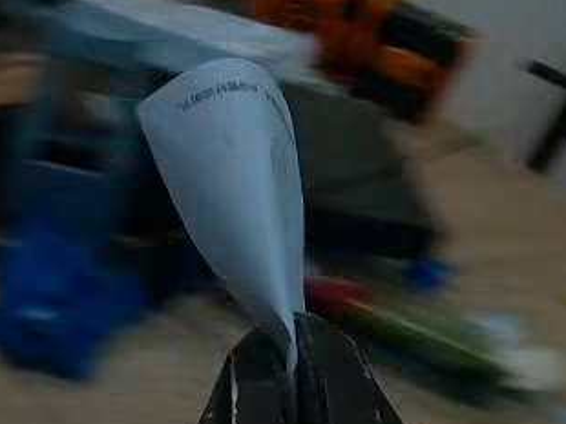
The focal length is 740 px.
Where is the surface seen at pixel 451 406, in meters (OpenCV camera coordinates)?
(0.072, 0.084, 0.326)

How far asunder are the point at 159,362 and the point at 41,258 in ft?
0.20

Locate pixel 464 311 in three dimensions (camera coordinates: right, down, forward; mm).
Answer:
(96, 54, 408)

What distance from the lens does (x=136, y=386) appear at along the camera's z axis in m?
0.27

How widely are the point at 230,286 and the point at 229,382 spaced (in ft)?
0.06

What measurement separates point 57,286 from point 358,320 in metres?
0.14

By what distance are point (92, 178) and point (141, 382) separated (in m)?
0.08

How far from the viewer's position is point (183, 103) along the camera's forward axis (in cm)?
11.4

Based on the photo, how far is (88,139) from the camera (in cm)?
29.8

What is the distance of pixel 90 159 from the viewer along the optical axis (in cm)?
29.7

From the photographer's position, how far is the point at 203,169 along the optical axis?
109mm

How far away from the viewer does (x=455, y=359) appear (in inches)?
13.35

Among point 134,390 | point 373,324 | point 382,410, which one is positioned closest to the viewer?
point 382,410

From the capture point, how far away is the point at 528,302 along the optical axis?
0.44m

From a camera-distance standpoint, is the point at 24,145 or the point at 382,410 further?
the point at 24,145

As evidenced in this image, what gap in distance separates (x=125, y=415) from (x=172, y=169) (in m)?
0.17

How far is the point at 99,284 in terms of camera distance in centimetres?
29.2

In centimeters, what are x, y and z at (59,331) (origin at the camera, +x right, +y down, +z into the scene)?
(-8.2, 4.4, 26.9)

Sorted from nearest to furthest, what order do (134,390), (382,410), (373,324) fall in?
(382,410)
(134,390)
(373,324)

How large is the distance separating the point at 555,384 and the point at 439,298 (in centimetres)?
7.4

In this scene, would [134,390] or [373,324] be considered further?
[373,324]

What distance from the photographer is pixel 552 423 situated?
33.8 centimetres
